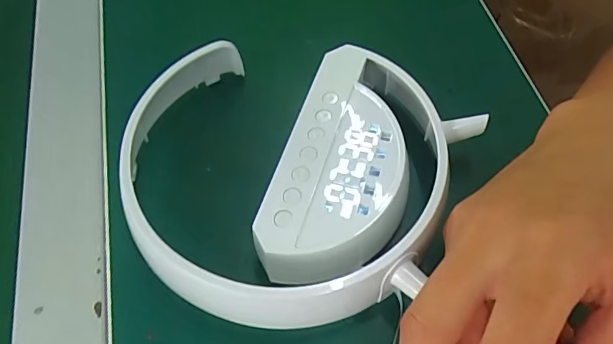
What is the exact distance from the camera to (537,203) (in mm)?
158

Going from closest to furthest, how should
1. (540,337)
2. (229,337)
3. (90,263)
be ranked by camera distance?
(540,337) < (229,337) < (90,263)

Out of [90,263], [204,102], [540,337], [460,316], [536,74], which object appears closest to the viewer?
[540,337]

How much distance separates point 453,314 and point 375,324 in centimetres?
4.9

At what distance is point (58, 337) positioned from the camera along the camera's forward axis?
0.207 m

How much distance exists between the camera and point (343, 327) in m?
0.201

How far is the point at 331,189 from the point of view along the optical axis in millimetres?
209

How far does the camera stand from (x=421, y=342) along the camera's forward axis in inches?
6.35

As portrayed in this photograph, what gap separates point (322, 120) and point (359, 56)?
0.151 ft

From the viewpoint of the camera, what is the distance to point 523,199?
6.34 inches

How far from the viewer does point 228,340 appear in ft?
0.653

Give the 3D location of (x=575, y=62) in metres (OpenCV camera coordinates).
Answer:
(0.279, -0.113, 0.485)

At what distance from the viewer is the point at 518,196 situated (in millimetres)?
164

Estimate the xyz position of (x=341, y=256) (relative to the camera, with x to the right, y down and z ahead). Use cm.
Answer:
(1.5, 3.6, 19.8)

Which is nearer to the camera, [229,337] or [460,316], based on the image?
[460,316]

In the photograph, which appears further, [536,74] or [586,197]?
[536,74]

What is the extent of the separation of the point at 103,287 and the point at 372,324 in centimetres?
12.5

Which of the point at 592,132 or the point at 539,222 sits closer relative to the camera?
the point at 539,222

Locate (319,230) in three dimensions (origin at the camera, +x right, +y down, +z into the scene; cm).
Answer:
(0.5, 2.5, 20.0)

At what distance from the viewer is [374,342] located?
19.9 cm

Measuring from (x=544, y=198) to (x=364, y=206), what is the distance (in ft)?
0.237

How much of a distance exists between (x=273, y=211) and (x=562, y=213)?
11.1cm

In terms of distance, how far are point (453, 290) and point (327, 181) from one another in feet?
0.246
